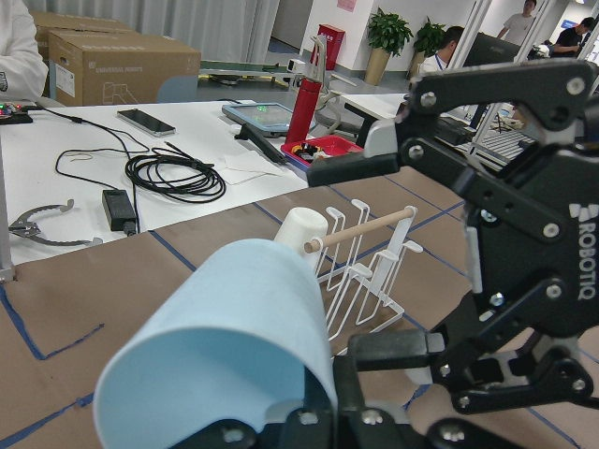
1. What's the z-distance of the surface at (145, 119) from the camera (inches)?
Maybe 49.5in.
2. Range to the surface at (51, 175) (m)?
The camera is 0.911m from the surface at (51, 175).
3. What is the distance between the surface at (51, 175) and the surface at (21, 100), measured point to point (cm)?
Around 58.4cm, point to point.
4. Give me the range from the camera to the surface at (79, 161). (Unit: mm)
I'd say 987mm.
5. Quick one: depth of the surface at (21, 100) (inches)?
Its depth is about 51.6in.
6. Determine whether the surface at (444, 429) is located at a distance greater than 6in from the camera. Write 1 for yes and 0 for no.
0
